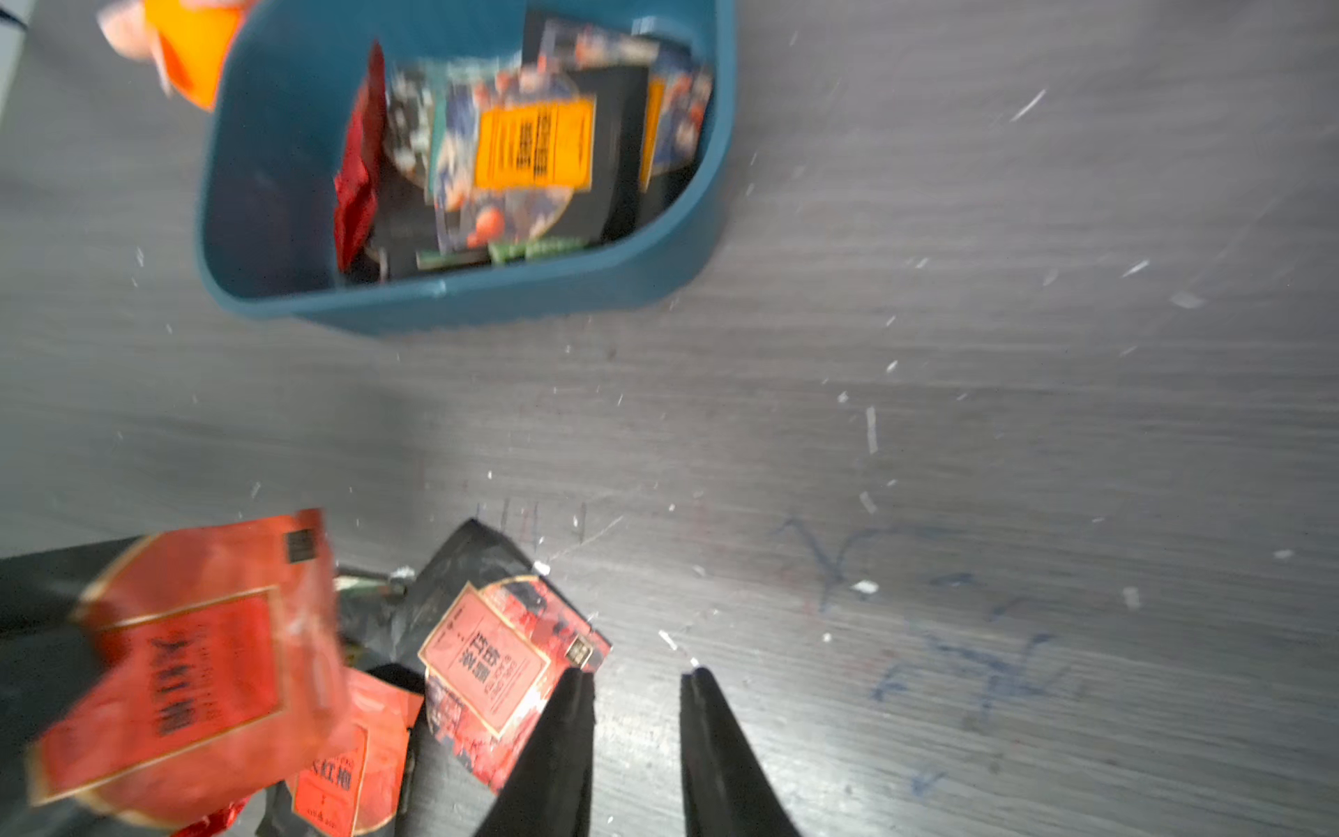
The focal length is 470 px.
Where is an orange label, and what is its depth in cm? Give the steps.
Pixel: (485, 660)
Edge pixels: (441, 620), (522, 698)
Apparent size = √((522 − 441)² + (698 − 620)²) = 112 px
Real size ≈ 5.1 cm
Distance from the camera = focal length × real size / apparent size = 470 × 5.1 / 112 = 21.4 cm
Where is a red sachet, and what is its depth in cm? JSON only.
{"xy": [360, 172], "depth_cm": 21.4}
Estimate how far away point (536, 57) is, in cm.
20.5
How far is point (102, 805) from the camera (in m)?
0.114
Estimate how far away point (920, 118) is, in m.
0.196
